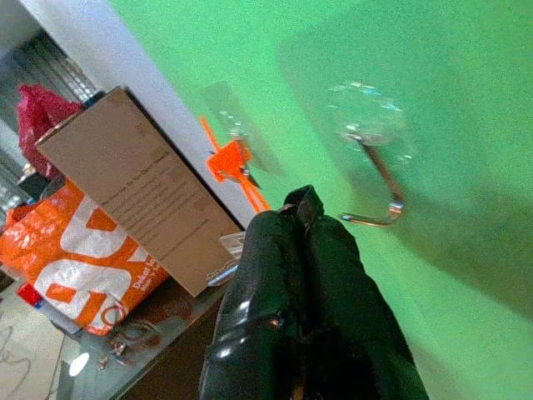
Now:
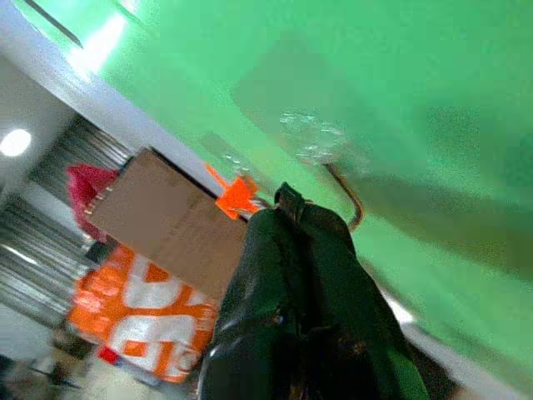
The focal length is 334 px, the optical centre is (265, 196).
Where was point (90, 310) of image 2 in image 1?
[17, 243]
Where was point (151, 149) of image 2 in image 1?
[126, 91]
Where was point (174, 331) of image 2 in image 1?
[108, 283]
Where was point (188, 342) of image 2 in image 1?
[119, 297]
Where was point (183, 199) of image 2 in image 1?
[148, 151]
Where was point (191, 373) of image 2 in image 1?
[114, 328]
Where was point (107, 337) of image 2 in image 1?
[30, 275]
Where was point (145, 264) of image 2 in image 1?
[92, 209]
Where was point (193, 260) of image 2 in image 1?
[145, 216]
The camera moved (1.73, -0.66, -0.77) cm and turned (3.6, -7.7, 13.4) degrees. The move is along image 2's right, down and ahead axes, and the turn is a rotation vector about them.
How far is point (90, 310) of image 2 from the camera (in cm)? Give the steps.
Match in image 1: (17, 243)
Lens distortion: small
Without the rotation = (17, 243) rotated by (-3.6, 7.7, -13.4) degrees = (95, 307)
Disparity in x = 95 - 90 = 5 px, too small to triangulate
Depth by eye ~ 74.5 cm
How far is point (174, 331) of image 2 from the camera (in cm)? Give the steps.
Match in image 1: (108, 283)
Lens distortion: small
Without the rotation = (108, 283) rotated by (-3.6, 7.7, -13.4) degrees = (182, 329)
Disparity in x = 182 - 174 = 8 px, too small to triangulate
Depth by eye ~ 75.7 cm
